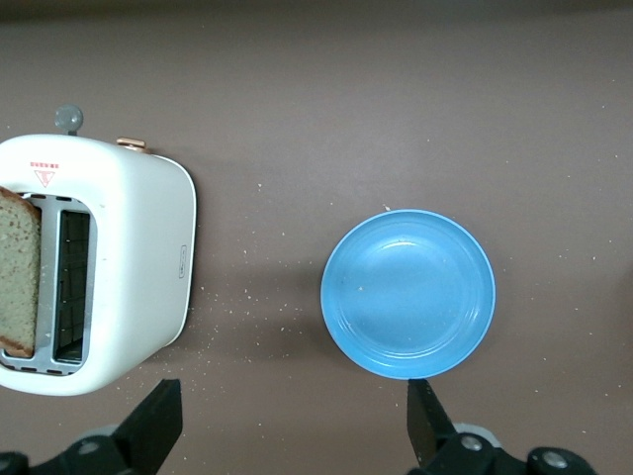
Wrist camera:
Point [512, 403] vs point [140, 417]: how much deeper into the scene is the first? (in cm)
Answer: 34.7 cm
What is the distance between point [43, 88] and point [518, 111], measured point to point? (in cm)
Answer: 57.3 cm
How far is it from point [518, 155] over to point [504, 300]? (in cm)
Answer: 17.2 cm
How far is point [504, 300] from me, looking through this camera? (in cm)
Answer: 45.8 cm
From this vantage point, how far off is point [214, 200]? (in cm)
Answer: 46.7 cm
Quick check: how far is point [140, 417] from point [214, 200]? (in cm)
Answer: 37.0 cm
